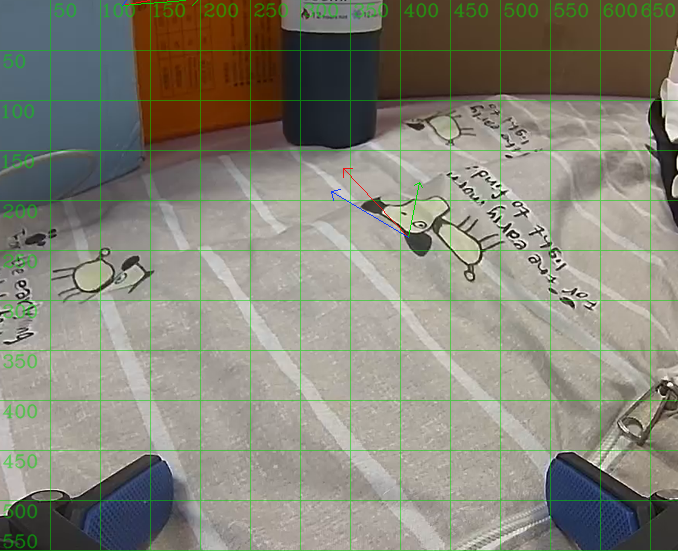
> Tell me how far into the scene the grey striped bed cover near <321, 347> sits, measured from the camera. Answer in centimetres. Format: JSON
{"answer_cm": 18.8}
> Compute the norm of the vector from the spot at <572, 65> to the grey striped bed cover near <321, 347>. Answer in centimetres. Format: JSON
{"answer_cm": 50.2}
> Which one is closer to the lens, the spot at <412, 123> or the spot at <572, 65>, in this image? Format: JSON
{"answer": "spot at <412, 123>"}
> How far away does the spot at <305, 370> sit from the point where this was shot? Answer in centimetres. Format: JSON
{"answer_cm": 18.0}
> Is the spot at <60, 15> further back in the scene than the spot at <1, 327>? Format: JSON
{"answer": true}
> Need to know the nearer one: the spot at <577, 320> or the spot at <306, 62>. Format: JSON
{"answer": "spot at <577, 320>"}
